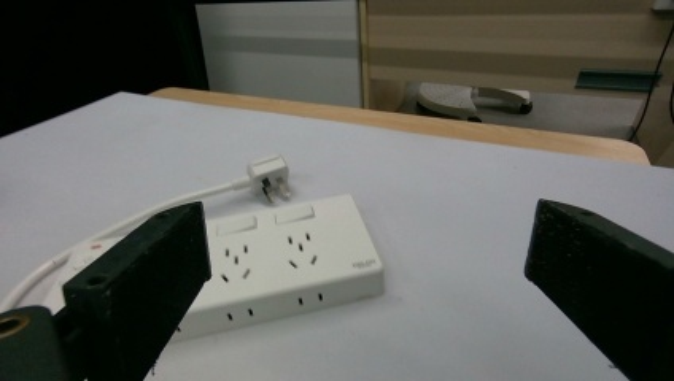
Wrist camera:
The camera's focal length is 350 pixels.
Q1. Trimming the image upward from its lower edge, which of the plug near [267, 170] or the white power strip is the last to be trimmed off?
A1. The plug

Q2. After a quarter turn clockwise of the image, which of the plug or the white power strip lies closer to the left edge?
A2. The white power strip

